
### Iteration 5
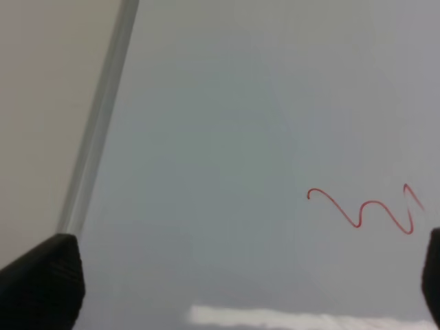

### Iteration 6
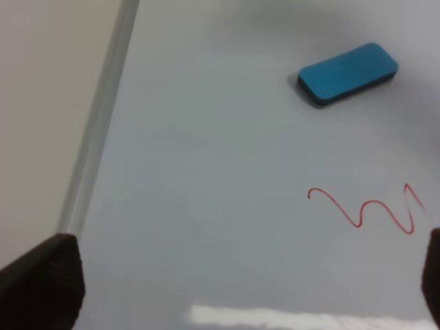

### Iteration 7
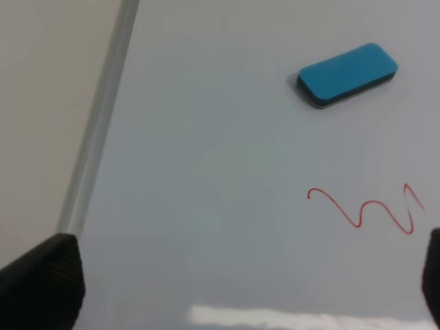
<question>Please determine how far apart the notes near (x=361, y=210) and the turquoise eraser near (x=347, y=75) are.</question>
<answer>159 millimetres</answer>
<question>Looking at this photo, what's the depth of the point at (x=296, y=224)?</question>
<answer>373 millimetres</answer>
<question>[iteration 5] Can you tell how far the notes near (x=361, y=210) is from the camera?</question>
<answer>387 millimetres</answer>
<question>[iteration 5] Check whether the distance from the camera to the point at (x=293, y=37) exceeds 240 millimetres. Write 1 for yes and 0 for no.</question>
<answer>1</answer>
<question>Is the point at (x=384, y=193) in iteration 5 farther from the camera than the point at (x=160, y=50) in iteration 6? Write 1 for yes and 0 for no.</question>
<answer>0</answer>
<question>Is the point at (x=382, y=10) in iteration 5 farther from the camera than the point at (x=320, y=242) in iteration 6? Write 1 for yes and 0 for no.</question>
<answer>1</answer>
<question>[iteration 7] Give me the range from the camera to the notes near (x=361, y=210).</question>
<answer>387 millimetres</answer>
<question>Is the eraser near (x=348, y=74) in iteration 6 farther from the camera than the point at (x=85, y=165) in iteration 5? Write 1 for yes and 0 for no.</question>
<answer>1</answer>
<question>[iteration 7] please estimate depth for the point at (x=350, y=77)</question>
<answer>457 millimetres</answer>
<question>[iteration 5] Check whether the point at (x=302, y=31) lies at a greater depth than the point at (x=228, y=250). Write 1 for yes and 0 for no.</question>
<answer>1</answer>
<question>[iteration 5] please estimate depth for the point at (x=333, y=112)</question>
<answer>453 millimetres</answer>
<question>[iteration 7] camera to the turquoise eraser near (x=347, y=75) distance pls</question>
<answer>459 millimetres</answer>
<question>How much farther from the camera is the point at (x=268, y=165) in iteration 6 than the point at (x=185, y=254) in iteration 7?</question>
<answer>61 millimetres</answer>
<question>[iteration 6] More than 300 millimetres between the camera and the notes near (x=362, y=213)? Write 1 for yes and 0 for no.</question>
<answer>1</answer>
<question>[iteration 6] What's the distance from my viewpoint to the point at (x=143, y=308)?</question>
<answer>317 millimetres</answer>
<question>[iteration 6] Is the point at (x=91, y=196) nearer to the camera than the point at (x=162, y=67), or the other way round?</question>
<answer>the point at (x=91, y=196)</answer>
